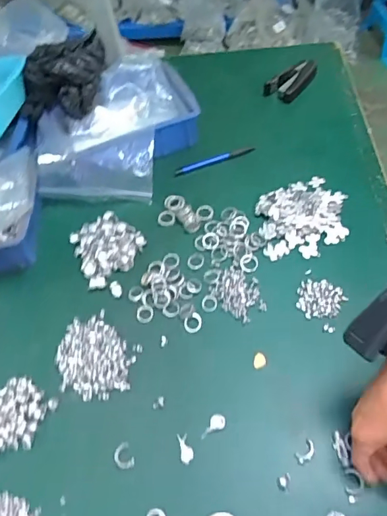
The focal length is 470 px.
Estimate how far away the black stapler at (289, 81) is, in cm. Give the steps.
Edge pixels: (264, 96), (313, 60)
Real size ≈ 11.5 cm
Apparent size = √((313 - 264)² + (96 - 60)²) = 61 px
Depth = focal length × real size / apparent size = 470 × 11.5 / 61 = 88.6 cm
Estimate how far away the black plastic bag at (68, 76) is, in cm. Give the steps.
Edge pixels: (79, 38), (79, 119)
Real size ≈ 13.8 cm
Apparent size = 119 - 38 = 81 px
Depth = focal length × real size / apparent size = 470 × 13.8 / 81 = 80.1 cm
